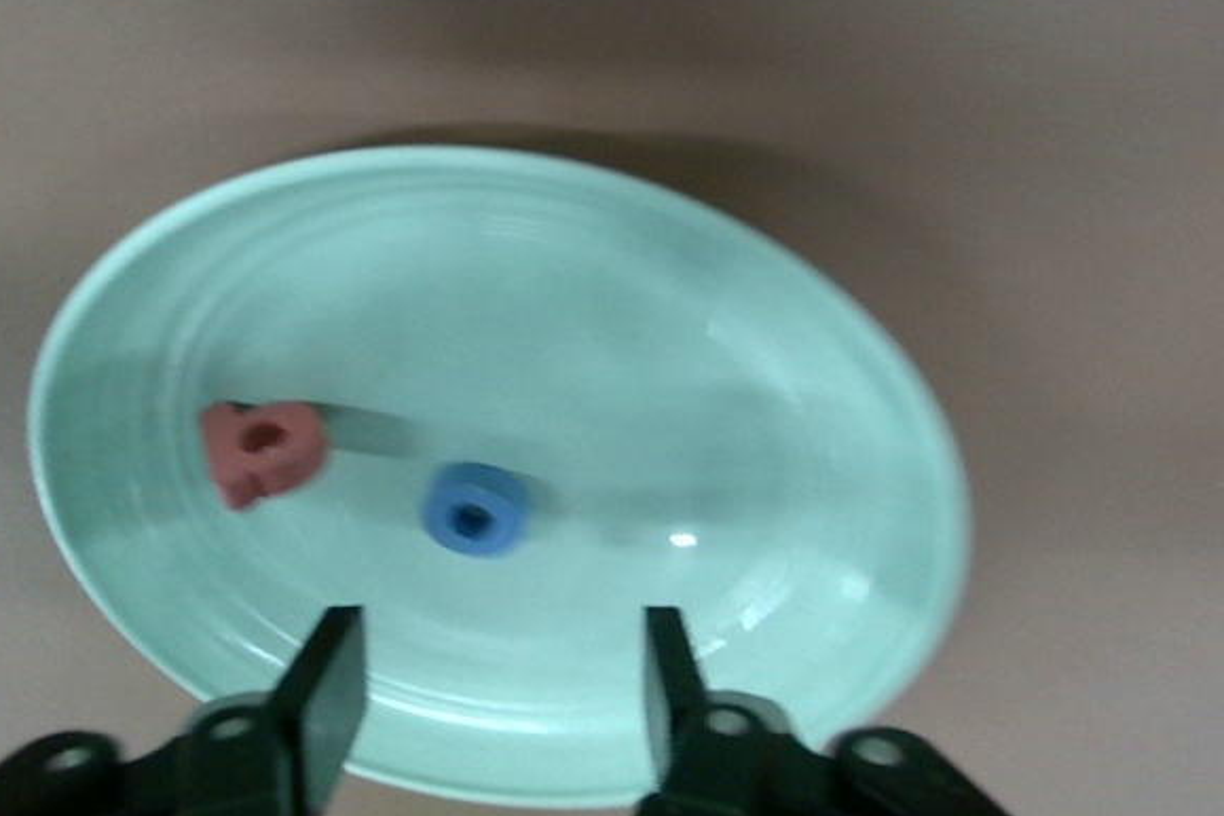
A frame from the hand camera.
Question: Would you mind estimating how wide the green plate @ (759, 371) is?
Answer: 189 millimetres

